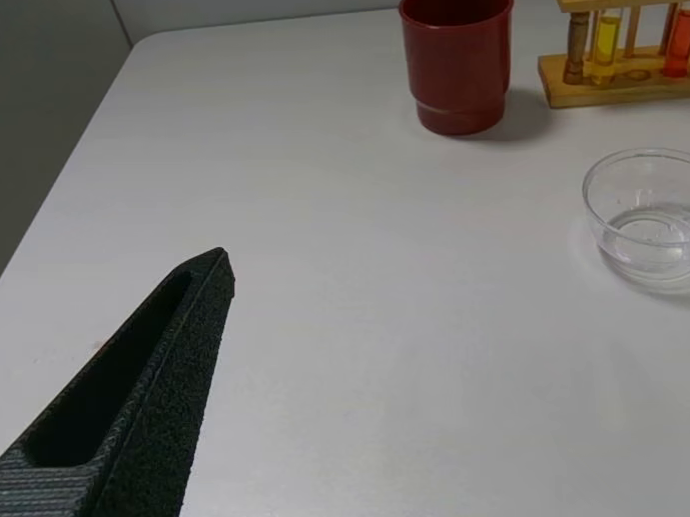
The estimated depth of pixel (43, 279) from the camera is 45.0 centimetres.
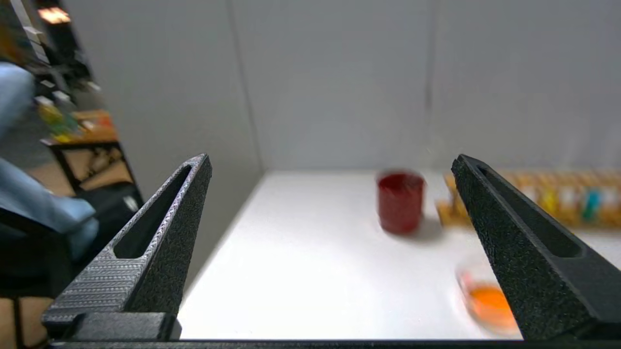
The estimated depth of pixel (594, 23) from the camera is 53.8 centimetres.
